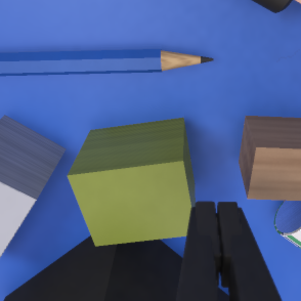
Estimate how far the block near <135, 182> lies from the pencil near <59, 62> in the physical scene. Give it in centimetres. 5.9 cm.
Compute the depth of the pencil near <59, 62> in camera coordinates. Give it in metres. 0.150 m.
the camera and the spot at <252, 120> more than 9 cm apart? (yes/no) Yes.
